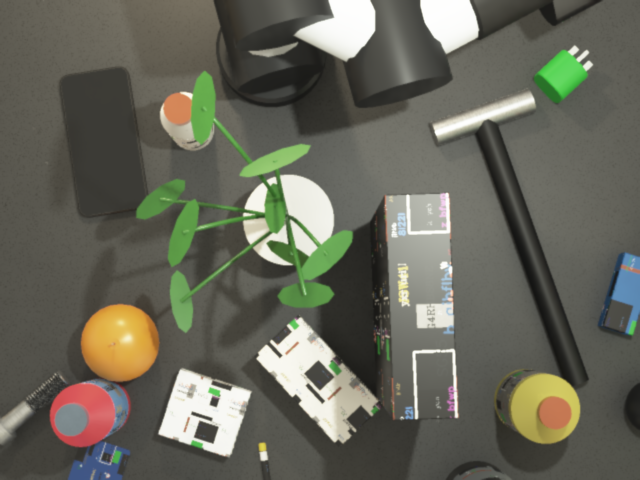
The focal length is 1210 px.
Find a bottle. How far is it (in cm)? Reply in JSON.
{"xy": [89, 411], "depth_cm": 114.2}
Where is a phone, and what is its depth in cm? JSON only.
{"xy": [103, 141], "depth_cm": 129.3}
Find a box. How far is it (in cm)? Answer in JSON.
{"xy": [623, 296], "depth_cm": 126.4}
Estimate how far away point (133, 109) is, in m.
1.296
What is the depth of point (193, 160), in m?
1.300
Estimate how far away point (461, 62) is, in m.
1.307
